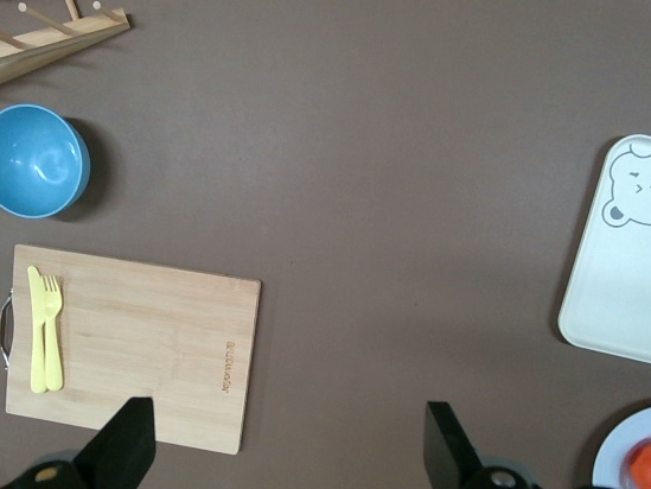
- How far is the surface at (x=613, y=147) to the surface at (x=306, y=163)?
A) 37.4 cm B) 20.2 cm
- A) 37.4 cm
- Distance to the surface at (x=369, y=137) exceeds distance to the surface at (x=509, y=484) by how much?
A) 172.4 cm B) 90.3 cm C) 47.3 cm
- C) 47.3 cm
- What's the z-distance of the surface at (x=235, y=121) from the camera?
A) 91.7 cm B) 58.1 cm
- B) 58.1 cm
